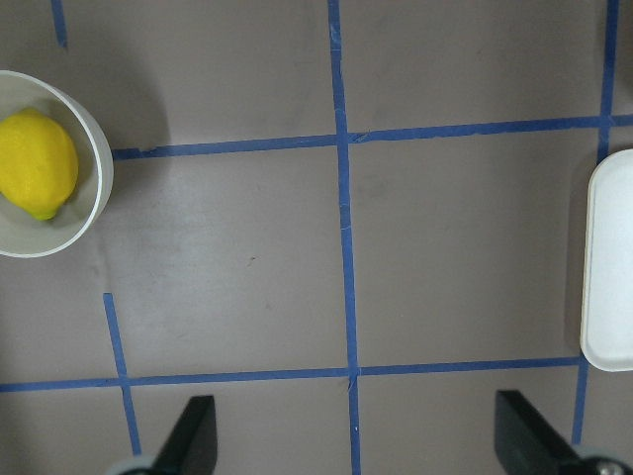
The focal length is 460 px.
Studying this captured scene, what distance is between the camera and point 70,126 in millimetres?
425

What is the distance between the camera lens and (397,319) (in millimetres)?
468

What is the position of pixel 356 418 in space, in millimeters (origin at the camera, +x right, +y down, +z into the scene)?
(42, 195, 501)

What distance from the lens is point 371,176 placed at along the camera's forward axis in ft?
1.408

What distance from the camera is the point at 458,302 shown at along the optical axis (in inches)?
18.14

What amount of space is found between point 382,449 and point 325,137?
0.347 m

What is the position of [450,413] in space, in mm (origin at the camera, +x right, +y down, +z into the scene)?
(144, 188, 497)

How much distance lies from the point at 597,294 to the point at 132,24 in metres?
0.502

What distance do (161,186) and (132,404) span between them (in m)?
0.246

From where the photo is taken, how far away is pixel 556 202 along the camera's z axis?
0.430m

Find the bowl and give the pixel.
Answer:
[94, 168]

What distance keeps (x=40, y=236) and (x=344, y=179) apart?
28.2cm

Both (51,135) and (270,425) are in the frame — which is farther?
(270,425)

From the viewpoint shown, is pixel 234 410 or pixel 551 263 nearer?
pixel 551 263

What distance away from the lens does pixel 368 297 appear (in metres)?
0.462

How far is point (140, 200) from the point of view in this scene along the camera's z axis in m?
0.443

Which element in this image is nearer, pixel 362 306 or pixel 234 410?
pixel 362 306

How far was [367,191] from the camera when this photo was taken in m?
0.433
